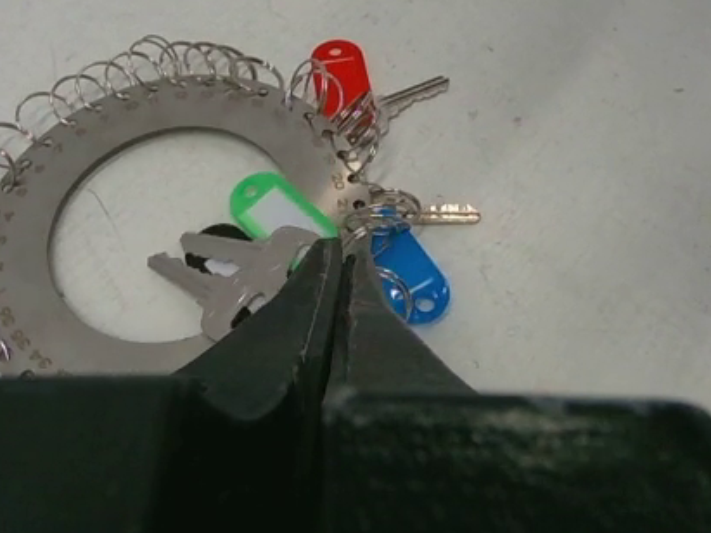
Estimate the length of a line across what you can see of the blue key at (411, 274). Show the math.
Actual size ≈ 3.3 cm
Edges: (392, 232), (432, 321)
Size in pixels = √((432 − 392)² + (321 − 232)²) = 98 px
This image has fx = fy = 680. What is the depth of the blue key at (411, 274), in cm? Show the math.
Distance from the camera = focal length × actual size ÷ size in pixels = 680 × 3.3 ÷ 98 = 22.9 cm
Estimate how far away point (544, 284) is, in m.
0.233
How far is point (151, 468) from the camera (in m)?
0.033
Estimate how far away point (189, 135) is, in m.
0.268
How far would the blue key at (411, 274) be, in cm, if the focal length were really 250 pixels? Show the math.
Distance from the camera = focal length × actual size ÷ size in pixels = 250 × 3.3 ÷ 98 = 8.4 cm
